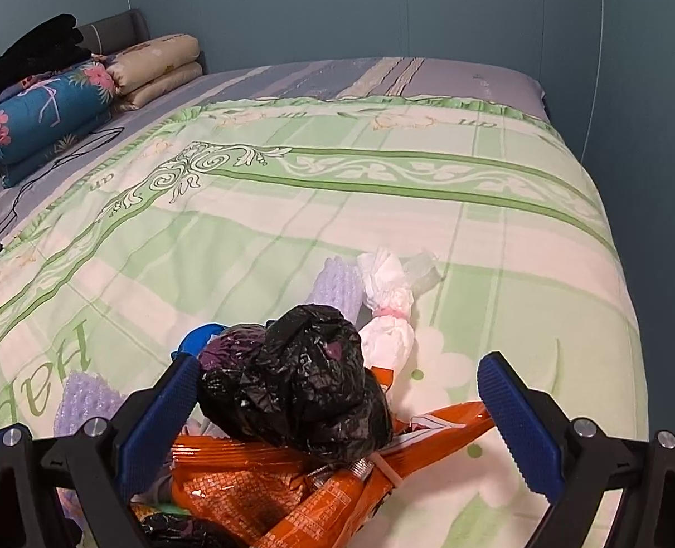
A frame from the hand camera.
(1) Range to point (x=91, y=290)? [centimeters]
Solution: The depth is 32.8 centimetres.
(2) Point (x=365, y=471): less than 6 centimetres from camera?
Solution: No
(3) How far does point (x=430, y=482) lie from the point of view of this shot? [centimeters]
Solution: Estimated at 15.6 centimetres.
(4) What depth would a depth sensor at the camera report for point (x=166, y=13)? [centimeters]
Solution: Its depth is about 148.1 centimetres.
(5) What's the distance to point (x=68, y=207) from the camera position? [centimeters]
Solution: Estimated at 51.0 centimetres.
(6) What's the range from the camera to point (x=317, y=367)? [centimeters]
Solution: Point (x=317, y=367) sits about 10.9 centimetres away.
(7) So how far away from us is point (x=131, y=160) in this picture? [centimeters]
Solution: Depth: 60.9 centimetres.
